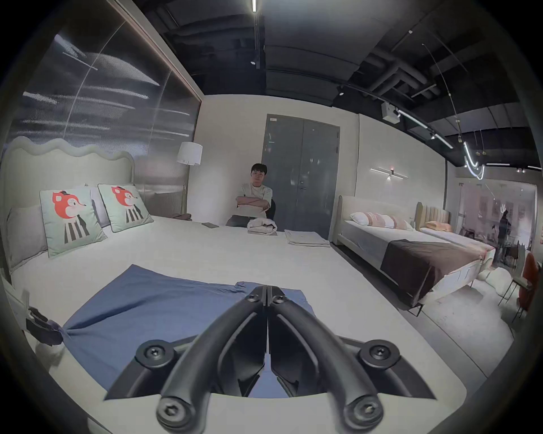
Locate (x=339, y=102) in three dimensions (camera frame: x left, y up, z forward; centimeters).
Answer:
(-140.5, 238.3, 258.3)

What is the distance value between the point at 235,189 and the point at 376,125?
130.11 inches

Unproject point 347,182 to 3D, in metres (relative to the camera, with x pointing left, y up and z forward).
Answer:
(-1.474, 0.684, 2.850)

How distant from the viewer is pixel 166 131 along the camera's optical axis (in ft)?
5.821

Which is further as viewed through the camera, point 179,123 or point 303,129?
point 303,129

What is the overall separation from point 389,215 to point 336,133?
195.7 cm

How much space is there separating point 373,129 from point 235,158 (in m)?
2.962

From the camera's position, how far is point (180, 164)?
2.367 meters

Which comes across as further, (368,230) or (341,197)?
(341,197)

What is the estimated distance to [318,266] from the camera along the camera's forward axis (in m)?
0.734

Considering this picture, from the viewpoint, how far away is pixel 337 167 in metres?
2.803

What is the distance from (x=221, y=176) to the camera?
8.916 feet

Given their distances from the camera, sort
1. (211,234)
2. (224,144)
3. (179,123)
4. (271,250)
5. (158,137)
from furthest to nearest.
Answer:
(224,144)
(179,123)
(158,137)
(211,234)
(271,250)

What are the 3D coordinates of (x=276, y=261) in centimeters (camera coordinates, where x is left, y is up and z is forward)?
(-2.4, -20.8, 75.2)

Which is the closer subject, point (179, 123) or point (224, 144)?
point (179, 123)

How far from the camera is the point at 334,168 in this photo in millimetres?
2809

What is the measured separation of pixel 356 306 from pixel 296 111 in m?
3.186

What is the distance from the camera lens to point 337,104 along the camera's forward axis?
2589 millimetres

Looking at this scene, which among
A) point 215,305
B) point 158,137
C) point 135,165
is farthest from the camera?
point 158,137

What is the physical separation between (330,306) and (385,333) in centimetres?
20.0

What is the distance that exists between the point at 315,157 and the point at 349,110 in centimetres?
139.7

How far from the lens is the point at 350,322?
356 millimetres

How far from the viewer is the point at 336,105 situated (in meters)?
2.591
